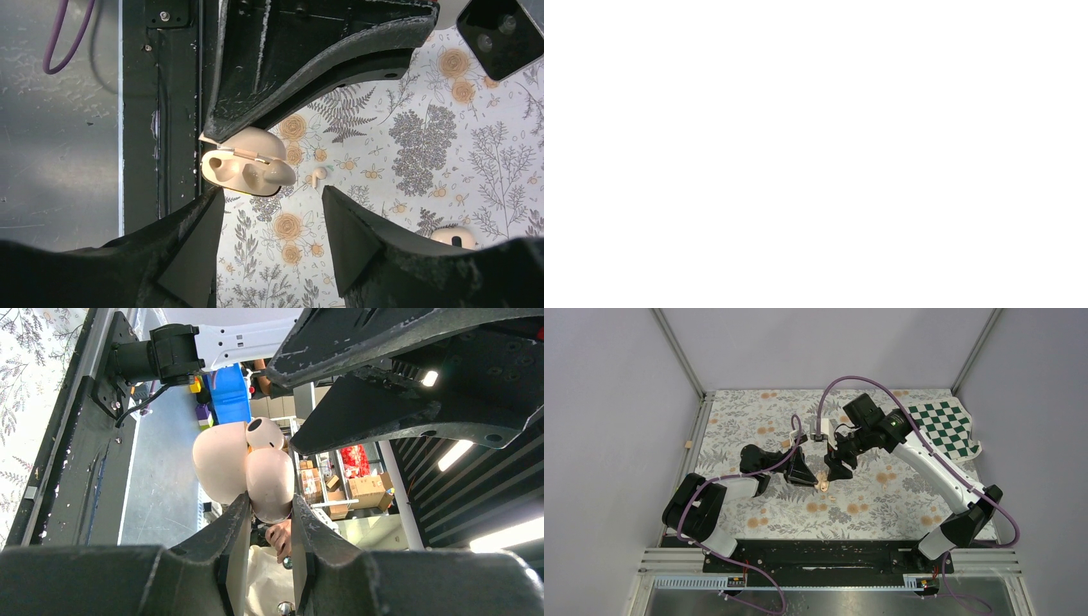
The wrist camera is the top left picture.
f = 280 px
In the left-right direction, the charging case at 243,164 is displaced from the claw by 0.7 inches to the left.
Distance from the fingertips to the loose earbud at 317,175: 10.0 inches.
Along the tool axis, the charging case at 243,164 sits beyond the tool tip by 0.9 inches.
